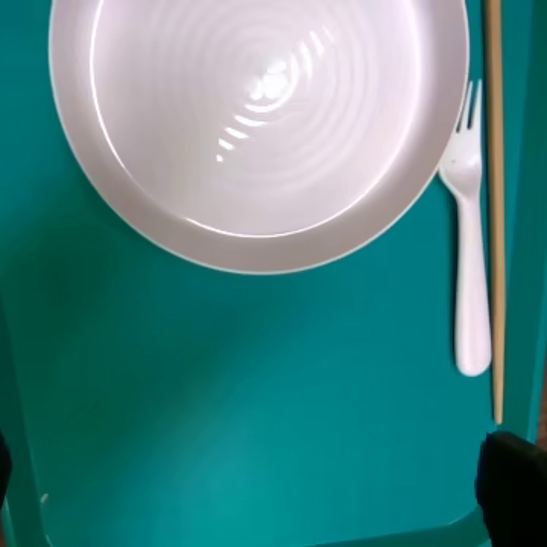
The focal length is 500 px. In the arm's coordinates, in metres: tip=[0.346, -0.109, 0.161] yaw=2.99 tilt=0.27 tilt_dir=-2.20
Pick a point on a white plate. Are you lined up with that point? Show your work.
White plate: pixel (259, 113)
Where the gripper would land: (202, 271)
Error right in the picture ≈ 0.028 m
Error up in the picture ≈ 0.078 m
Picture right, in the arm's axes = (cos(yaw), sin(yaw)) = (cos(2.99), sin(2.99)) = (-0.989, 0.151)
Picture up, in the arm's axes = (-sin(yaw), cos(yaw)) = (-0.151, -0.989)
Move = error right × picture right + error up × picture up = 0.028 × (-0.989, 0.151) + 0.078 × (-0.151, -0.989) = (-0.039, -0.073) m
Goal = tip + move = (0.346, -0.109) + (-0.039, -0.073) = (0.307, -0.182) m
Length of the move = √((-0.039)² + (-0.073)²) = 0.083 m
Lined up (within 0.02 m)? 0.083 ≥ 0.02, so no
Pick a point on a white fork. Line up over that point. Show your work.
White fork: pixel (461, 167)
Where the gripper would land: (202, 271)
Error right in the picture ≈ 0.131 m
Error up in the picture ≈ 0.053 m
Picture right, in the arm's axes = (cos(yaw), sin(yaw)) = (cos(2.99), sin(2.99)) = (-0.989, 0.151)
Picture up, in the arm's axes = (-sin(yaw), cos(yaw)) = (-0.151, -0.989)
Move = error right × picture right + error up × picture up = 0.131 × (-0.989, 0.151) + 0.053 × (-0.151, -0.989) = (-0.138, -0.033) m
Goal = tip + move = (0.346, -0.109) + (-0.138, -0.033) = (0.208, -0.142) m
Length of the move = √((-0.138)² + (-0.033)²) = 0.142 m
Lined up before moving (within 0.02 m)? 0.142 ≥ 0.02, so no
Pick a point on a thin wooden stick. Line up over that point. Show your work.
Thin wooden stick: pixel (494, 151)
Where the gripper would land: (202, 271)
Error right in the picture ≈ 0.150 m
Error up in the picture ≈ 0.062 m
Picture right, in the arm's axes = (cos(yaw), sin(yaw)) = (cos(2.99), sin(2.99)) = (-0.989, 0.151)
Picture up, in the arm's axes = (-sin(yaw), cos(yaw)) = (-0.151, -0.989)
Move = error right × picture right + error up × picture up = 0.150 × (-0.989, 0.151) + 0.062 × (-0.151, -0.989) = (-0.158, -0.039) m
Goal = tip + move = (0.346, -0.109) + (-0.158, -0.039) = (0.188, -0.148) m
Length of the move = √((-0.158)² + (-0.039)²) = 0.163 m
Lined up before moving (within 0.02 m)? 0.163 ≥ 0.02, so no
